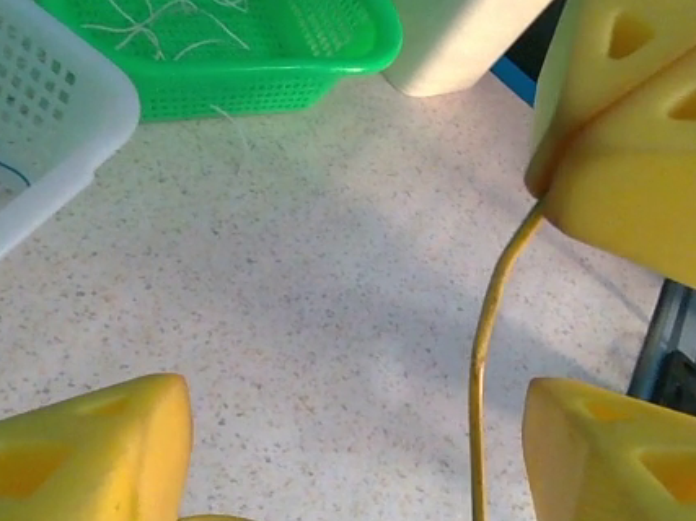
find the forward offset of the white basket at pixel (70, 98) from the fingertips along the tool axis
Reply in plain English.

Close to 0.266 m.

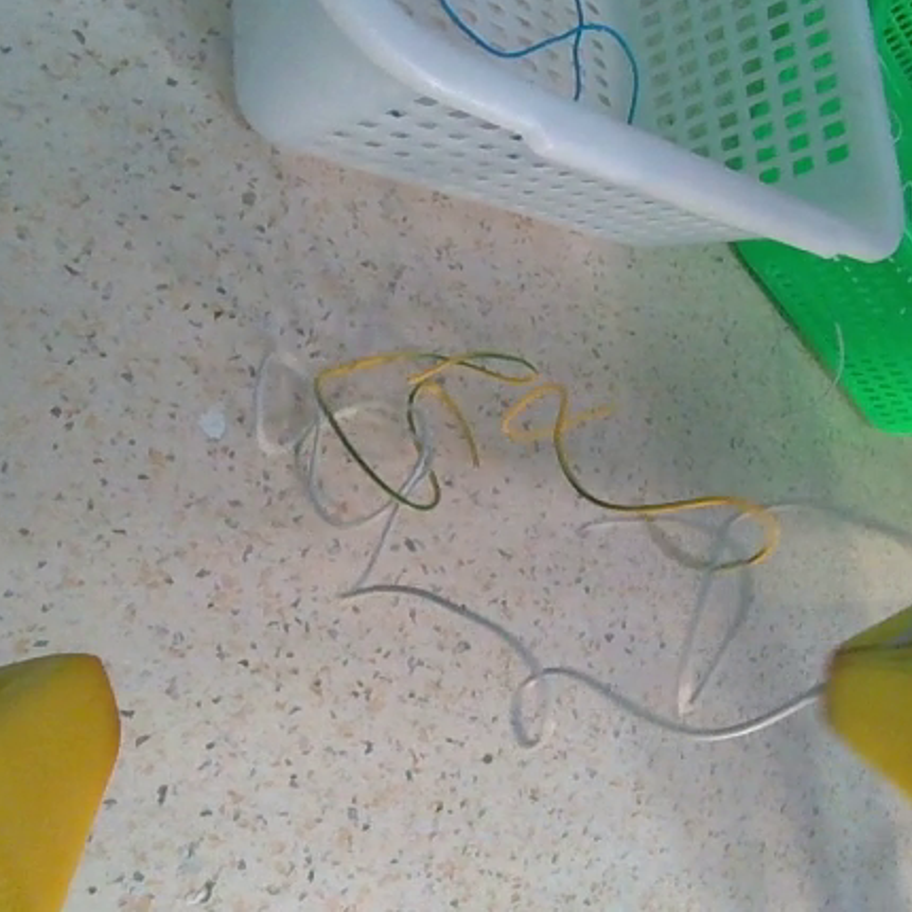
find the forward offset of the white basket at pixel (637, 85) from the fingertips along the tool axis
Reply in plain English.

Close to 0.334 m.

